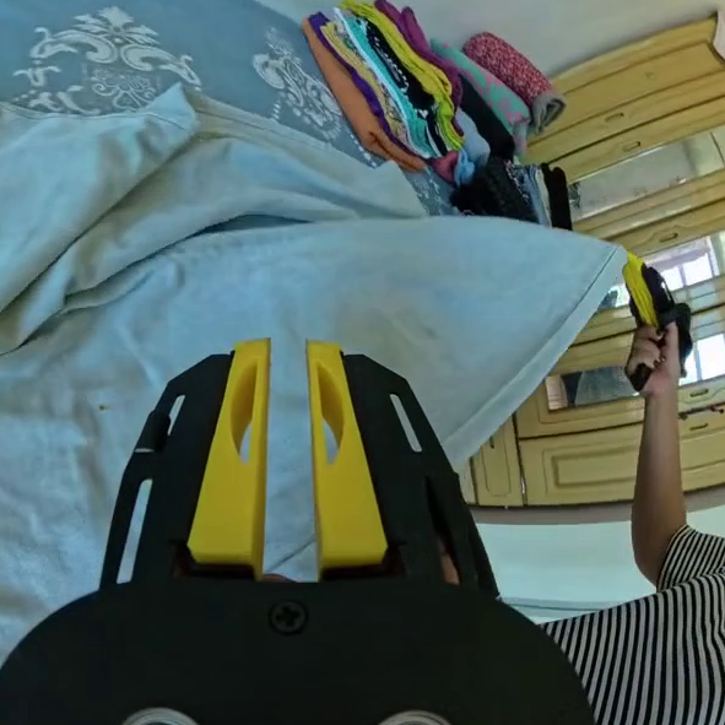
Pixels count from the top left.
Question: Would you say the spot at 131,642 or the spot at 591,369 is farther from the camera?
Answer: The spot at 591,369.

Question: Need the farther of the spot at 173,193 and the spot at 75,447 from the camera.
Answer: The spot at 173,193.

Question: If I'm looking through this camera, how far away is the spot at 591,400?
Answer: 162.8 centimetres.

